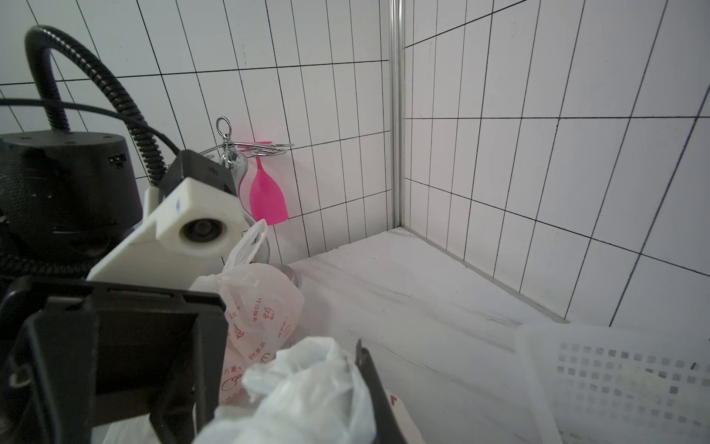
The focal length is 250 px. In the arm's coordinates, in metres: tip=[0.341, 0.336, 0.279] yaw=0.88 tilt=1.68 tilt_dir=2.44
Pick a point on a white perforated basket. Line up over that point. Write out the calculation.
White perforated basket: at (619, 386)
Going straight down, the gripper lands at: (347, 363)
Offset right in the image ≈ 0.278 m
Offset up in the image ≈ 0.125 m, ignoring height (the point only appears below the landing spot because of the viewpoint)
Image right, in the arm's axes = (cos(yaw), sin(yaw)) = (cos(0.88), sin(0.88)) = (0.637, 0.771)
Image up, in the arm's axes = (-sin(yaw), cos(yaw)) = (-0.771, 0.637)
Move = offset right × image right + offset up × image up = 0.278 × (0.637, 0.771) + 0.125 × (-0.771, 0.637) = (0.081, 0.294) m
New position = tip + move = (0.341, 0.336) + (0.081, 0.294) = (0.422, 0.630) m
Length of the move = √(0.081² + 0.294²) = 0.305 m
Lined up already (within 0.02 m)? 0.305 ≥ 0.02, so no
